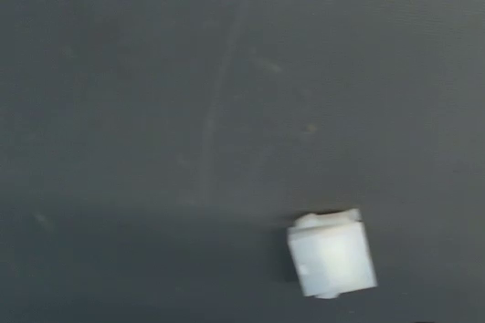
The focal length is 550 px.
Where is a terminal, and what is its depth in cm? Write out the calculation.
Location: (332, 254)
Edge pixels: (320, 214), (340, 294)
Span in the image = √((340 - 320)² + (294 - 214)²) = 82 px
Physical span ≈ 2.8 cm
Distance from the camera = focal length × physical span / span in the image = 550 × 2.8 / 82 = 18.8 cm
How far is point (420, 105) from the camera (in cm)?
16.8
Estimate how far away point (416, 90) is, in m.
0.166
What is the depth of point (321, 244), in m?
0.176
